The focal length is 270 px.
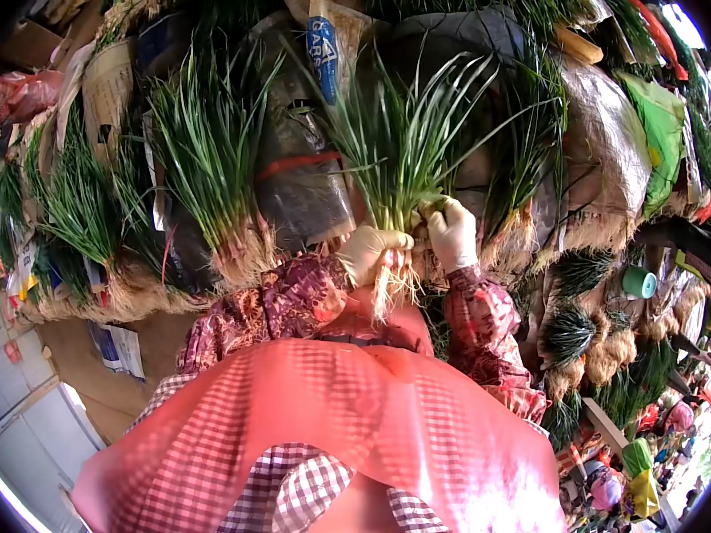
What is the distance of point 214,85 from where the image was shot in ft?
1.33

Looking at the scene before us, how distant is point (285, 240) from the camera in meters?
0.54

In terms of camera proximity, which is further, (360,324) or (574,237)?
(574,237)

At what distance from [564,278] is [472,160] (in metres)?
1.20

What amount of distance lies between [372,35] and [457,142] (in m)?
0.29

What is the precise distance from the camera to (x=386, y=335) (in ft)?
1.36

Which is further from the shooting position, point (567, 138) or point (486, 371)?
point (567, 138)

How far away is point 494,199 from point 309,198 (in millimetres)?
356

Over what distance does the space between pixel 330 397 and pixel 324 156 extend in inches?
16.50

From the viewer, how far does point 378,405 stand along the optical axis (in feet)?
0.63

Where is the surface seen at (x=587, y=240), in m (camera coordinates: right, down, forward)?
(0.572, -0.063, 0.489)

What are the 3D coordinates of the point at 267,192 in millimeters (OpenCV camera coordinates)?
(-173, -146, 501)

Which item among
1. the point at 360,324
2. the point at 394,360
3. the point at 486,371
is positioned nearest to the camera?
the point at 394,360

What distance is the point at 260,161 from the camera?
49.6 centimetres

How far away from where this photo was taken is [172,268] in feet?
1.90

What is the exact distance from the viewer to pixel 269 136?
46.8 centimetres

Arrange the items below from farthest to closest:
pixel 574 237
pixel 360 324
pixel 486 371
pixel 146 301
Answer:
1. pixel 146 301
2. pixel 574 237
3. pixel 360 324
4. pixel 486 371

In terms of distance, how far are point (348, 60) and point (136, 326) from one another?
2.00 meters

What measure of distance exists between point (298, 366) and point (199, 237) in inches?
17.29

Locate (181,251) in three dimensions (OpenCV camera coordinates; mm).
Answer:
(-394, -34, 526)

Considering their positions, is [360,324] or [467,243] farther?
[360,324]

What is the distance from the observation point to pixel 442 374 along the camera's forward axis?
25.1cm

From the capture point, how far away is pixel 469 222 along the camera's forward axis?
35.7 cm
